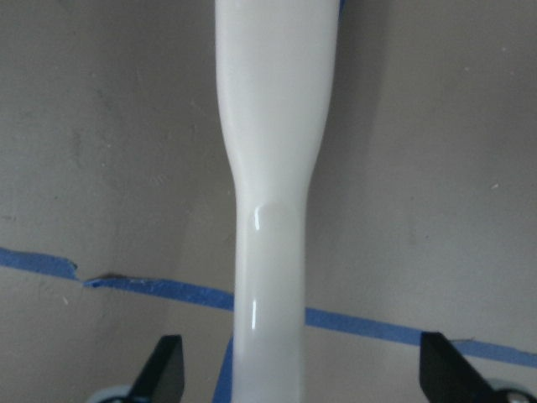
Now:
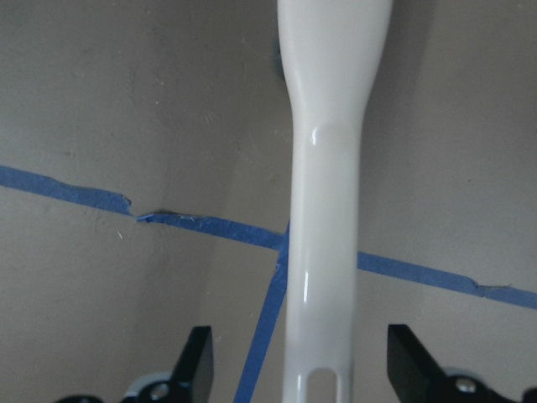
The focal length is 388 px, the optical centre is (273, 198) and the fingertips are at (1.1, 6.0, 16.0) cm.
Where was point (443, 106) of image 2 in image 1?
[397, 164]
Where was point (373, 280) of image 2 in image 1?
[334, 337]
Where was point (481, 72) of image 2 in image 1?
[433, 131]
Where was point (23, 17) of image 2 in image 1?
out of view
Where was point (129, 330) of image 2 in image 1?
[77, 398]
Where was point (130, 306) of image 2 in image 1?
[77, 375]
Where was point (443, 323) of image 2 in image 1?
[408, 378]
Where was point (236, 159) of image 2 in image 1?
[188, 220]
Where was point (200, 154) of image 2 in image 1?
[150, 216]
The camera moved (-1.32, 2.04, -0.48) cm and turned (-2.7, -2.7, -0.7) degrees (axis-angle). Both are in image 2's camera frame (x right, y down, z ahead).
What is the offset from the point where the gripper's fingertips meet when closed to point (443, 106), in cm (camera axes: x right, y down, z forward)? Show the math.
In image 1: (397, 164)
Lens distortion: small
With the camera's turn undone = (397, 164) rotated by (2.7, 2.7, 0.7) degrees = (419, 146)
Shift in y = 146 - 106 = 40 px
Pixels from centre = 146 - 198 = -52 px
Depth = (focal length * move down - pixels from centre * move ahead) / shift = (388 * 2.04 - (-52) * (-0.48)) / 40 = (791.52 - 24.96) / 40 = 766.56 / 40 = 19.2 cm
Right of the camera = (x - centre x) * depth / focal length = (443 - 273) * 19.2 / 388 = 8.4 cm
Down from the camera = (y - centre y) * depth / focal length = (106 - 198) * 19.2 / 388 = -4.6 cm
Offset = (right, down, depth) - fingertips = (8.4, -4.6, 19.2) - (1.1, 6.0, 16.0) = (7.3, -10.6, 3.2) cm
Would the fingertips close on that exact spot? no
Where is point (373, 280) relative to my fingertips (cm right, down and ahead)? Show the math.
In image 1: (334, 337)
Lens distortion: small
With the camera's turn undone = (334, 337) rotated by (2.7, 2.7, 0.7) degrees = (350, 319)
Shift in y = 319 - 280 = 39 px
Pixels from centre = 319 - 198 = 121 px
Depth = (focal length * move down - pixels from centre * move ahead) / shift = (388 * 2.04 - 121 * (-0.48)) / 39 = (791.52 - (-58.08)) / 39 = 849.6 / 39 = 21.8 cm
Right of the camera = (x - centre x) * depth / focal length = (373 - 273) * 21.8 / 388 = 5.6 cm
Down from the camera = (y - centre y) * depth / focal length = (280 - 198) * 21.8 / 388 = 4.6 cm
Offset = (right, down, depth) - fingertips = (5.6, 4.6, 21.8) - (1.1, 6.0, 16.0) = (4.5, -1.4, 5.8) cm
Would the fingertips close on that exact spot? no
